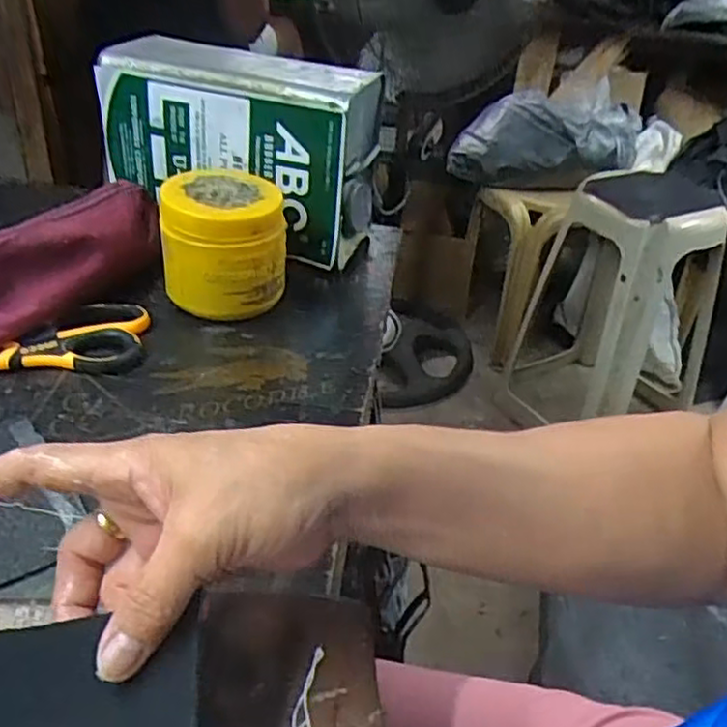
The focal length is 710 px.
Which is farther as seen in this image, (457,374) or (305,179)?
(457,374)

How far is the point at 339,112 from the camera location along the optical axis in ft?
1.850

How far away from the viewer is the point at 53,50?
1.924 meters

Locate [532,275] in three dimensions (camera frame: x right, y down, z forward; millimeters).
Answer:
(391, -205, 1636)

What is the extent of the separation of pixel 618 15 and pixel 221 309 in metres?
1.468

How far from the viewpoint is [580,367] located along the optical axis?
5.797 feet

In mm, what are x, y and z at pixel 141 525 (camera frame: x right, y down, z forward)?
(-90, 66, 286)

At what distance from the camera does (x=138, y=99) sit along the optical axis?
2.016 ft

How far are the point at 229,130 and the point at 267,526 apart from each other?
0.434 m

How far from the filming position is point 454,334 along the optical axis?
6.266ft

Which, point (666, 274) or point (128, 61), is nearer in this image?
point (128, 61)

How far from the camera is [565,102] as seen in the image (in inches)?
66.63

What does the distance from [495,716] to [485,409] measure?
1.197 meters

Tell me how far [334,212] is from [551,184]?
115.3cm

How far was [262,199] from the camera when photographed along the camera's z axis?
0.535 metres

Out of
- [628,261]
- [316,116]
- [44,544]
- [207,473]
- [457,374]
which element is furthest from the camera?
[457,374]

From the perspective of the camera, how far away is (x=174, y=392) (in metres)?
0.485

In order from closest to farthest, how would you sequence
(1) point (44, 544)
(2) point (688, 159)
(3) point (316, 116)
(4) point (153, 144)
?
(1) point (44, 544) → (3) point (316, 116) → (4) point (153, 144) → (2) point (688, 159)

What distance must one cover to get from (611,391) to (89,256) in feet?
3.855

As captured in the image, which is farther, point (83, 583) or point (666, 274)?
point (666, 274)

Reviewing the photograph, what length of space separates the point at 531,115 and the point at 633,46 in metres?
0.315

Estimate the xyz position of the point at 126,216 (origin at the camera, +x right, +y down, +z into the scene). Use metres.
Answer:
(-0.194, -0.120, 0.576)

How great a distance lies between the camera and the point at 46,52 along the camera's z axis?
6.370 feet
